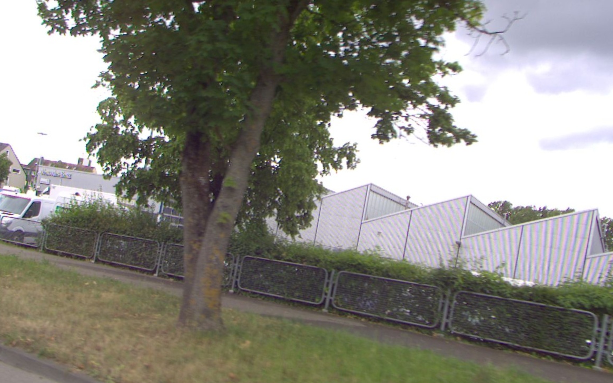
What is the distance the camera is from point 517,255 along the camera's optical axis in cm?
4113

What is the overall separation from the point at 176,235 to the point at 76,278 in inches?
166

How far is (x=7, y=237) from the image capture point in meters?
16.7

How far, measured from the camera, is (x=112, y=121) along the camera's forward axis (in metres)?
14.2

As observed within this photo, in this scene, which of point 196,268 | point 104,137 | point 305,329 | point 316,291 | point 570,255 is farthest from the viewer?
point 570,255

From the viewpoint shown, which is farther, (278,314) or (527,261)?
(527,261)

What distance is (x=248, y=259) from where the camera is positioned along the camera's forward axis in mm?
12327

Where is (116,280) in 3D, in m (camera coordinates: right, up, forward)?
(-3.80, -1.70, 10.07)

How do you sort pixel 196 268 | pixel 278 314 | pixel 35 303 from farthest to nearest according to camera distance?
pixel 278 314
pixel 35 303
pixel 196 268

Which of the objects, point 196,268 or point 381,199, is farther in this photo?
point 381,199

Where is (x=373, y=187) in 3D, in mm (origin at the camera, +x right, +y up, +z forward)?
(6106, 291, 48878)

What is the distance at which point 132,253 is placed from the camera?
14151 mm

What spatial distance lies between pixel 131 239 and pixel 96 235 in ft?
4.79

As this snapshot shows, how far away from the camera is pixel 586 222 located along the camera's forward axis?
39261mm

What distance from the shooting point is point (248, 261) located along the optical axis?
12353 millimetres

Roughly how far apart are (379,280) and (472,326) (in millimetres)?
2018

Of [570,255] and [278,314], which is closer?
[278,314]

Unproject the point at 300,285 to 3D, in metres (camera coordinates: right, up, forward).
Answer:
(-0.14, -2.06, 11.65)

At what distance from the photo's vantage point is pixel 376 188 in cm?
4945

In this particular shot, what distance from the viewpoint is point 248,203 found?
1522 cm

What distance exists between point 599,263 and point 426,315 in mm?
33975

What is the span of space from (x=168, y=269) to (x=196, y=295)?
7933 mm

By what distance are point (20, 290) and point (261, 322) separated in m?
3.76
